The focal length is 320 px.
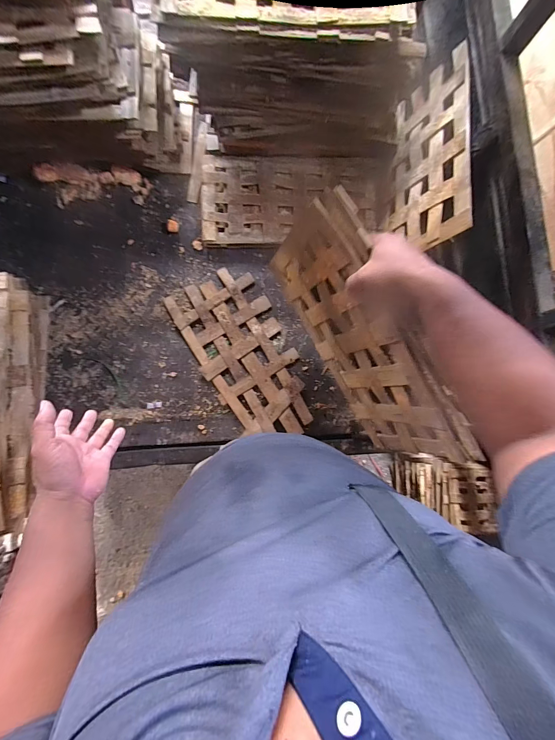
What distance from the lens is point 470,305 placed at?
1.150 ft

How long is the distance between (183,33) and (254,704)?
0.916 meters

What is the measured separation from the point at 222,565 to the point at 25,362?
0.614 metres

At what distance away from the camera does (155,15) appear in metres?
0.592

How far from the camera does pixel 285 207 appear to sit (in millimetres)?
831

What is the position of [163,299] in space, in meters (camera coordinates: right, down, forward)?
(-0.284, -0.176, 0.800)

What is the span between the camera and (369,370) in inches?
22.76

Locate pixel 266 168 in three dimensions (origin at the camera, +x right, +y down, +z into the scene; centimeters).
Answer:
(-2.9, -52.9, 84.3)

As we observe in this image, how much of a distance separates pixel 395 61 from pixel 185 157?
0.526 meters

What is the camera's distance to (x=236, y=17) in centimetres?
59.6

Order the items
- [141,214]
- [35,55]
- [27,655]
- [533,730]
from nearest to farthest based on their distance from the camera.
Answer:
1. [533,730]
2. [27,655]
3. [35,55]
4. [141,214]

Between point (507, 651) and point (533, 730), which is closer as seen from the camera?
point (533, 730)

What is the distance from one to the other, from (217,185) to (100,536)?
4.494ft

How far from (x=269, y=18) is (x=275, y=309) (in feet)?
1.817

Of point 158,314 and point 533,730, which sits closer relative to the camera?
point 533,730

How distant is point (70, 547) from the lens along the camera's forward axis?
0.373 meters

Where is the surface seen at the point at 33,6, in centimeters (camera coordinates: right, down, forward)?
(-39.3, -58.6, 51.8)

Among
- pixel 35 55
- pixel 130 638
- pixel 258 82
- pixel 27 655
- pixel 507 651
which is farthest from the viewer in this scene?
pixel 258 82

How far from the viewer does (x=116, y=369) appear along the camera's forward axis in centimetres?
76.3

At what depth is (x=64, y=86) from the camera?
0.553 meters

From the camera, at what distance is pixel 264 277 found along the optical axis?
2.727 feet

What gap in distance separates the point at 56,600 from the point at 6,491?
13.32 inches

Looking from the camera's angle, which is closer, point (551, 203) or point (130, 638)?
point (130, 638)
